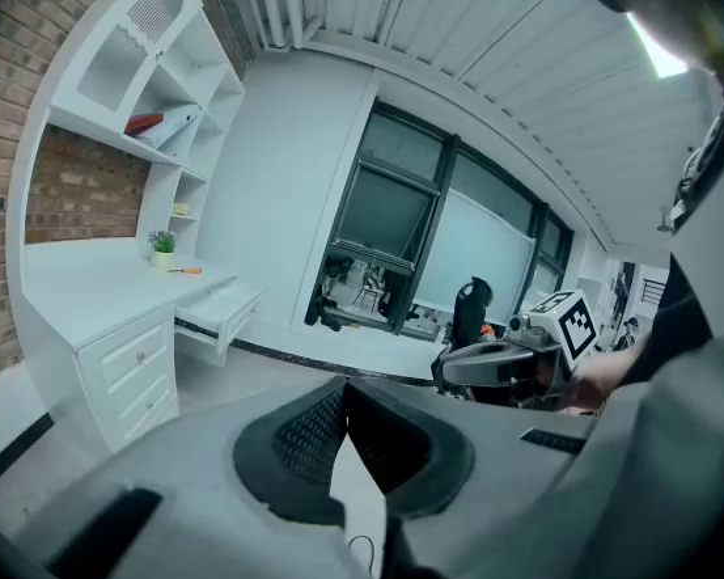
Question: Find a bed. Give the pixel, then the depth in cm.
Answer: The camera can't see the bed from here.

Question: I'd like the distance from the camera to the screwdriver. Measure in cm.
Answer: That's 77 centimetres.

Question: Of point x=181, y=298 and point x=220, y=189, which sits deeper in the scene?
Answer: Point x=220, y=189 is deeper.

